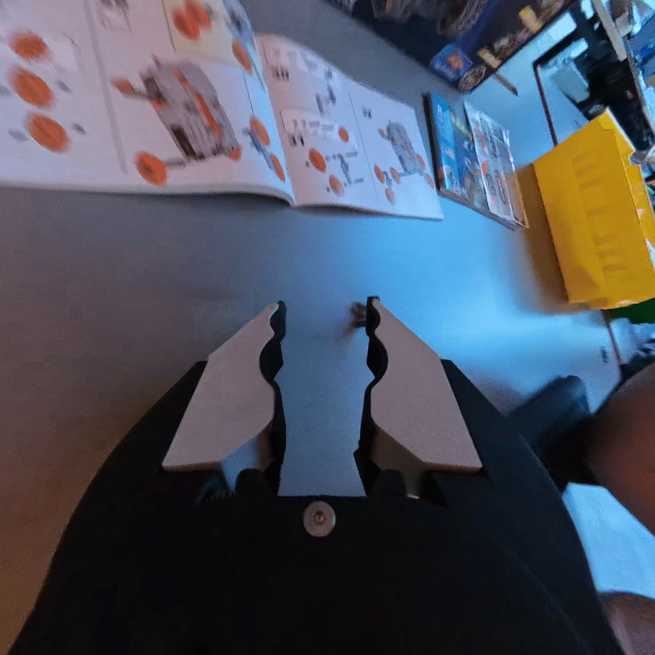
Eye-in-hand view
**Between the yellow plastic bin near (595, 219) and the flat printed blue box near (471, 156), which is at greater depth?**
The yellow plastic bin is the farther one.

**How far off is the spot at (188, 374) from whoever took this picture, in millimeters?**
The camera is 88 millimeters from the spot at (188, 374).

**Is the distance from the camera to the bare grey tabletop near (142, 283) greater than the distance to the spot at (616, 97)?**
nope

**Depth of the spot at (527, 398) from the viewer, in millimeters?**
The camera is 331 millimeters from the spot at (527, 398).

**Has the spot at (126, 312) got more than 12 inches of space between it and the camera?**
nope

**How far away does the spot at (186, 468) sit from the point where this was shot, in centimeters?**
Roughly 6.2 centimeters from the viewpoint.

